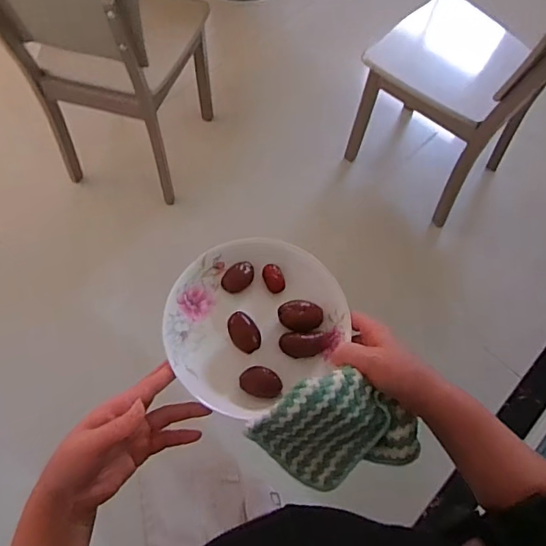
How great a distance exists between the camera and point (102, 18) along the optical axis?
37.48 inches

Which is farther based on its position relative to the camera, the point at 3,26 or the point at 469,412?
the point at 3,26

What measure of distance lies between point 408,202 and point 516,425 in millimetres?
751

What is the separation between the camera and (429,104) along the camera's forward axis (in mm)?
1240

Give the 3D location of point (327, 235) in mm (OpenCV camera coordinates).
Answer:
(195, -133, 1745)

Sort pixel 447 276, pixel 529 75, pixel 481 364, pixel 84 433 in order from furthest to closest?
pixel 447 276 > pixel 481 364 > pixel 529 75 > pixel 84 433

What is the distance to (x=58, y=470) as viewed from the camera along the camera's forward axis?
38.8 cm

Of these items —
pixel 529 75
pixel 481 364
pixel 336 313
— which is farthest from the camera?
pixel 481 364

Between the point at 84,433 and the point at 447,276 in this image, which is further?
the point at 447,276

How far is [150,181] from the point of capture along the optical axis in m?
1.59

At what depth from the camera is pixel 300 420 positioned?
1.312 ft

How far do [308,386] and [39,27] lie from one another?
41.64 inches

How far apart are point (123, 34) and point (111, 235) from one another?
750mm

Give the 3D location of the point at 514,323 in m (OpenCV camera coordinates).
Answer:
(0.713, 0.148, 1.437)

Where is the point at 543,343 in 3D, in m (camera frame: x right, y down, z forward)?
(0.787, 0.204, 1.418)

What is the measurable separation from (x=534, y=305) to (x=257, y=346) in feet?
4.25

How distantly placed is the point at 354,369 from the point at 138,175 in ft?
4.39

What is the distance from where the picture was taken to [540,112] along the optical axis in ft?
5.90

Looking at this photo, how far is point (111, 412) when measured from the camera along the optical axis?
15.93 inches

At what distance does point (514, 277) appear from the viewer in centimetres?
151.1

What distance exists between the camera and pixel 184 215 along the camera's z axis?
5.363 feet

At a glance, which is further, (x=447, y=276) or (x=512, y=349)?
(x=447, y=276)

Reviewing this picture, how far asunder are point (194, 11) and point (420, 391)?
48.99 inches
